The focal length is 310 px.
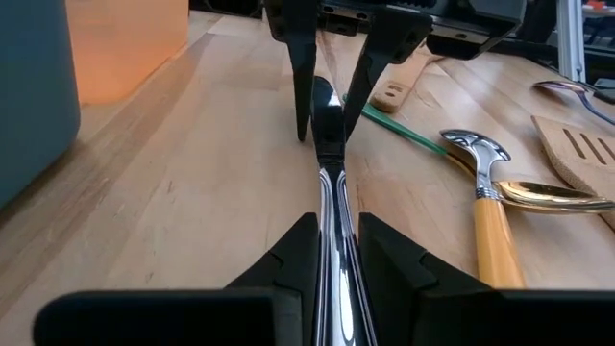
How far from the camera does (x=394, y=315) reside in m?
0.070

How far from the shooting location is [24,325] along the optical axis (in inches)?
3.93

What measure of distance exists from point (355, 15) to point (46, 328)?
7.14 inches

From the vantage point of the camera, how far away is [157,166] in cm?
17.4

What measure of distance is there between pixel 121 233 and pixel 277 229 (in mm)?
68

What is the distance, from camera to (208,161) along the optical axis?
0.183m

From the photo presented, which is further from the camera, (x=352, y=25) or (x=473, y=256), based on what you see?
(x=352, y=25)

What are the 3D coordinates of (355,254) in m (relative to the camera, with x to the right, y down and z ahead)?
(0.014, 0.025, 0.099)

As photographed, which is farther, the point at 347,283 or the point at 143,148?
the point at 143,148

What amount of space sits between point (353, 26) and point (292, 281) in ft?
0.536

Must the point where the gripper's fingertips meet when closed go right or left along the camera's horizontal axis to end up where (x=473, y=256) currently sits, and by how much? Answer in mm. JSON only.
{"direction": "right", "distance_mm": 70}

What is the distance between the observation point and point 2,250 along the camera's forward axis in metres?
0.120

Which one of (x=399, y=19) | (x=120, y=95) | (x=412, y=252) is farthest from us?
(x=120, y=95)

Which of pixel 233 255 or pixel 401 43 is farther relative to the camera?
pixel 401 43

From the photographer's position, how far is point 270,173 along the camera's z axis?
182 mm

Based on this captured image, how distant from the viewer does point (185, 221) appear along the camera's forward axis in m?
0.145

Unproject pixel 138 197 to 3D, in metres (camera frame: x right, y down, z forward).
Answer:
(-0.085, 0.011, 0.153)

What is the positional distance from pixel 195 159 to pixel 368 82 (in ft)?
0.370

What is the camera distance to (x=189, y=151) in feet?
0.620

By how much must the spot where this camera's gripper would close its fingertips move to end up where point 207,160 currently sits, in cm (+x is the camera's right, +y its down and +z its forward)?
(-7.1, -2.8, 7.5)

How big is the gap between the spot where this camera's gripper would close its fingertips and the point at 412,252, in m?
0.038

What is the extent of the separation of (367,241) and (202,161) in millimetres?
127

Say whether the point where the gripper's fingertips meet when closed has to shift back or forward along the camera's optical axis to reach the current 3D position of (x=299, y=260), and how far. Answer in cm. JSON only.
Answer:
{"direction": "back", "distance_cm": 3.8}

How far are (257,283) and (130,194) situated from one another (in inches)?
4.78

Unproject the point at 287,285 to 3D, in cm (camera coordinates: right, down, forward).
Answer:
(-0.4, 2.2, 6.1)

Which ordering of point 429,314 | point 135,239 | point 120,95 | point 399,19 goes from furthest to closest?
1. point 120,95
2. point 399,19
3. point 135,239
4. point 429,314

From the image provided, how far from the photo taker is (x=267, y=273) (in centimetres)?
6.6
